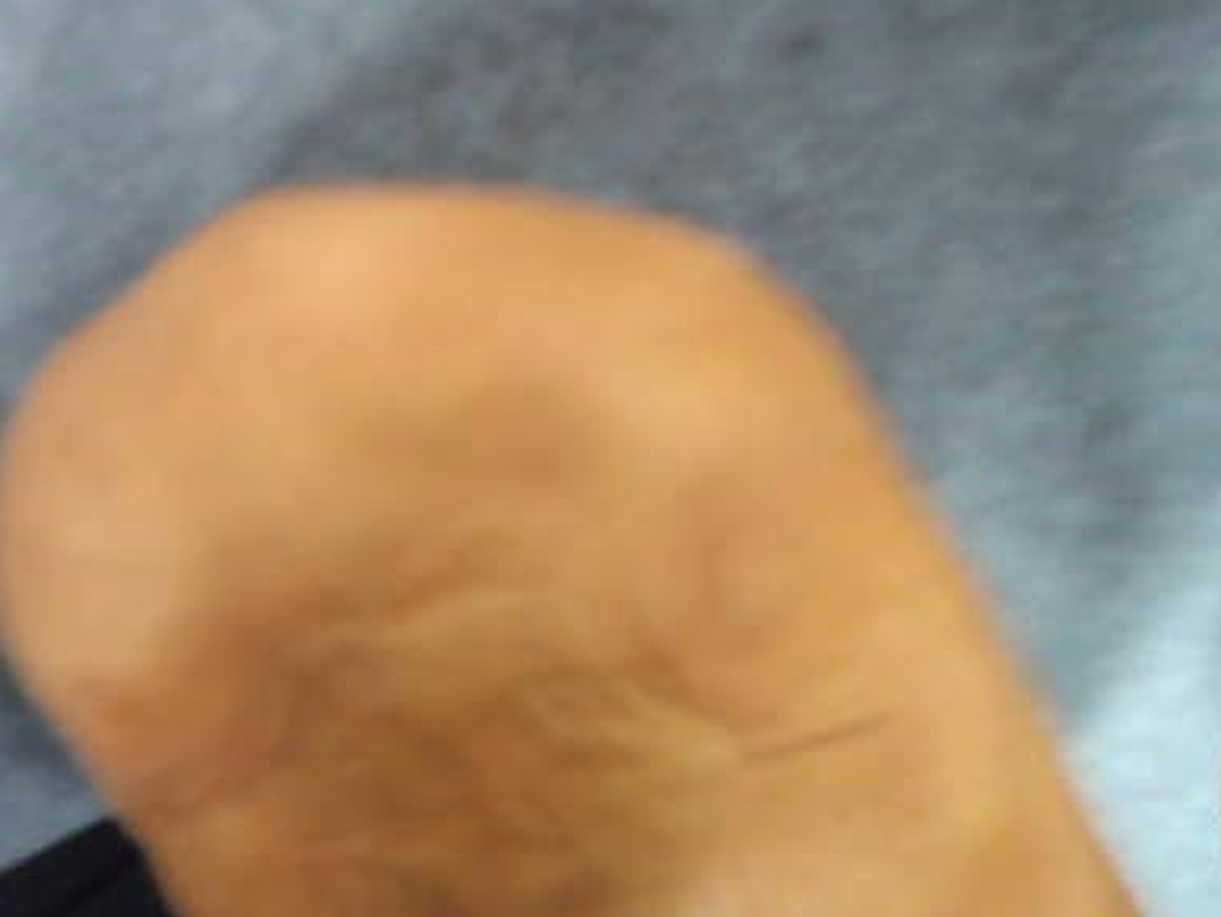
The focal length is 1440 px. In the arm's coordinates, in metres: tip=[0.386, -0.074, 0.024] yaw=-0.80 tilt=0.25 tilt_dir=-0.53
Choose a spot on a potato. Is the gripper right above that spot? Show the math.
Potato: at (566, 725)
Going straight down, the gripper lands at: (749, 791)
Offset right in the picture ~ -0.018 m
Offset up in the picture ~ 0.022 m
Picture right, in the arm's axes = (cos(yaw), sin(yaw)) = (cos(-0.80), sin(-0.80)) = (0.697, -0.717)
Picture up, in the arm's axes = (-sin(yaw), cos(yaw)) = (0.717, 0.697)
Move = offset right * picture right + offset up * picture up = -0.018 * (0.697, -0.717) + 0.022 * (0.717, 0.697) = (0.003, 0.028) m
New position = tip + move = (0.386, -0.074) + (0.003, 0.028) = (0.389, -0.046) m
Distance to move = sqrt(0.003**2 + 0.028**2) = 0.028 m
Lined up (within 0.02 m)? 0.028 >= 0.02, so no
